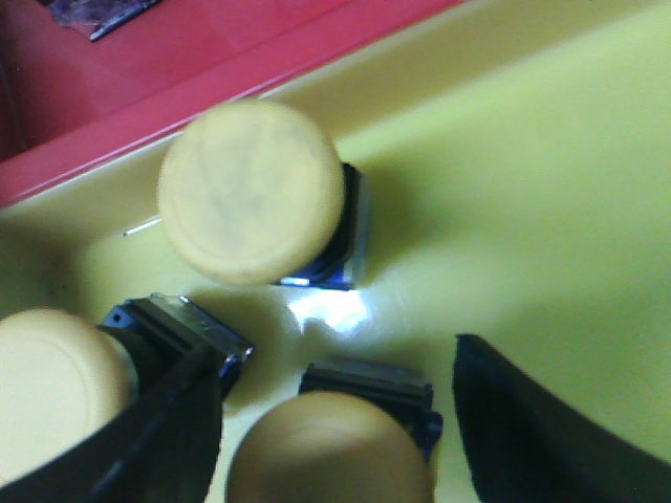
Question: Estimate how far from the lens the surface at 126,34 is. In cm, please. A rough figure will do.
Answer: 20cm

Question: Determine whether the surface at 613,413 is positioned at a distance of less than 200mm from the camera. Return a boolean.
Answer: true

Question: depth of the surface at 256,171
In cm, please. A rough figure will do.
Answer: 10cm

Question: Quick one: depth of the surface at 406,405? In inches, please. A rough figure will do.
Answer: 5in

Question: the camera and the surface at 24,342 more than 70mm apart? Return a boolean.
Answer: true

